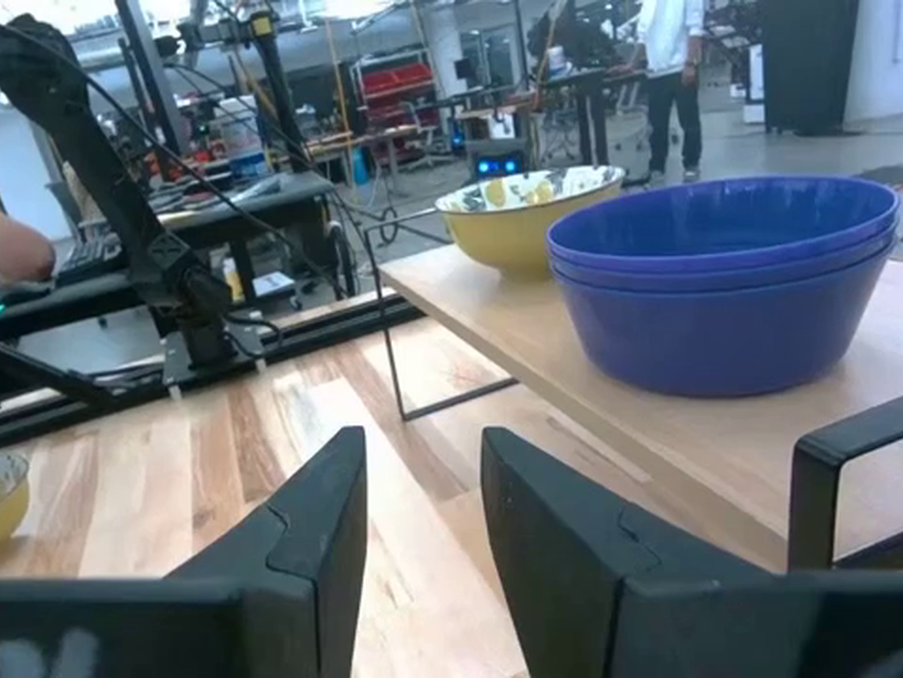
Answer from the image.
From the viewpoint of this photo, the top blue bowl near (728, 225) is 10.9 inches away.
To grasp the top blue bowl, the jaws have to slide right.
